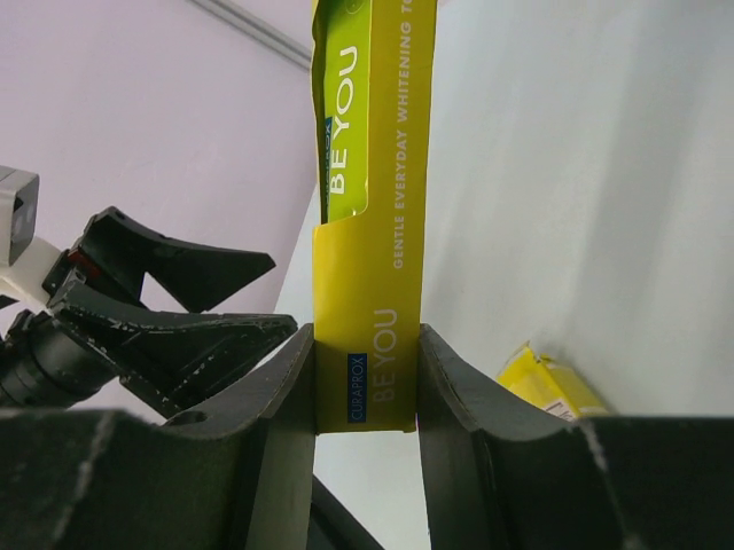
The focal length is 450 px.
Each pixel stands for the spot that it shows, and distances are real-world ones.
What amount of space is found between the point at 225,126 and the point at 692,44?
0.74 meters

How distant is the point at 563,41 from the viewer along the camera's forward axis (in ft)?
1.40

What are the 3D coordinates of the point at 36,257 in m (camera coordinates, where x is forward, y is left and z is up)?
(0.255, 0.193, 0.012)

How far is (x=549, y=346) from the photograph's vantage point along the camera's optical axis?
1.113ft

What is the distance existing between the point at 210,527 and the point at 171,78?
0.90 m

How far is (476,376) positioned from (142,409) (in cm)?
85.4

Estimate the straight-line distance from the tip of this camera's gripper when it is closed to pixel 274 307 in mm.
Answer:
779

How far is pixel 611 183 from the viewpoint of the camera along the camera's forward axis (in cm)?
33.7

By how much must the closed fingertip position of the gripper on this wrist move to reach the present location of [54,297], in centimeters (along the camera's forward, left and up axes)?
(9.4, 17.3, 0.6)

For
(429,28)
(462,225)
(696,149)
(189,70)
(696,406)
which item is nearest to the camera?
(429,28)

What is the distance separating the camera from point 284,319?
273 mm

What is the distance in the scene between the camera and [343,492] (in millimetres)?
505

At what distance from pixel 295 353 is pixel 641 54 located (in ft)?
1.27

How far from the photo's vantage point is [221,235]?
2.781 feet

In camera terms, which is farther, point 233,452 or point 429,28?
point 429,28

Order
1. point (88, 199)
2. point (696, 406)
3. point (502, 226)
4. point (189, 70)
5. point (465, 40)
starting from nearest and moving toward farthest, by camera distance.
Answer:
point (696, 406)
point (502, 226)
point (465, 40)
point (88, 199)
point (189, 70)

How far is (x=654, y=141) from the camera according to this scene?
1.043 feet

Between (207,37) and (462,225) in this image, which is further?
(207,37)

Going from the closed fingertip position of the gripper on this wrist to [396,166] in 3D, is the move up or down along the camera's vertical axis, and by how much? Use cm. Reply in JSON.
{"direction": "up", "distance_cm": 4.5}

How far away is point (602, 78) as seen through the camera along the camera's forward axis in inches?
14.76

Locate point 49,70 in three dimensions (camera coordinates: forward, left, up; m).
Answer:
(0.709, 0.516, 0.332)

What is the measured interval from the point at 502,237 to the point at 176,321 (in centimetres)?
29.3

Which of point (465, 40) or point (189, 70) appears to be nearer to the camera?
point (465, 40)

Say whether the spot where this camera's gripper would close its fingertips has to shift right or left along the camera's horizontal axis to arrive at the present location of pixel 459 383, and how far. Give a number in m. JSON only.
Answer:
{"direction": "right", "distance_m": 0.019}

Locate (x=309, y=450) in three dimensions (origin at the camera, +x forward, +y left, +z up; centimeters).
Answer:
(11.3, 1.6, -4.4)

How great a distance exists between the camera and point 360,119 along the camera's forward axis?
0.368ft

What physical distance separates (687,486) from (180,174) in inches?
34.82
